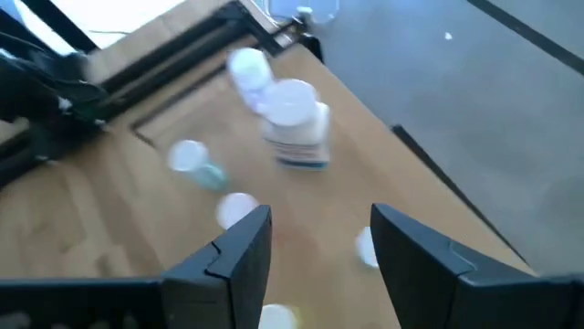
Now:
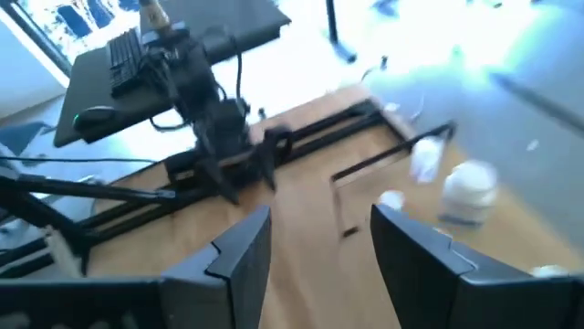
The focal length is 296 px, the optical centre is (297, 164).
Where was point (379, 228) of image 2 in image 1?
on the gripper
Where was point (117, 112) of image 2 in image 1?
out of view
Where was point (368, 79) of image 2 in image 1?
out of view
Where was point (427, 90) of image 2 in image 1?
out of view
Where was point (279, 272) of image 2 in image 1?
[135, 244]
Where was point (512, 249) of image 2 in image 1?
[363, 188]
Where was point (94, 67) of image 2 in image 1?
out of view
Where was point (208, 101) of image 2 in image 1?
out of view
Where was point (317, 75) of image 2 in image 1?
out of view
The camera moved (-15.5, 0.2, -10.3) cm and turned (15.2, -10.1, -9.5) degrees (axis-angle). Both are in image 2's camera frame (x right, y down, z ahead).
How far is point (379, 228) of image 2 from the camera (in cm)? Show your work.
In image 1: it moves with the camera, so can't triangulate
Estimated depth ≈ 9.7 cm
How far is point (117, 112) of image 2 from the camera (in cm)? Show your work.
In image 1: out of view, so can't triangulate
Estimated depth ≈ 84.4 cm
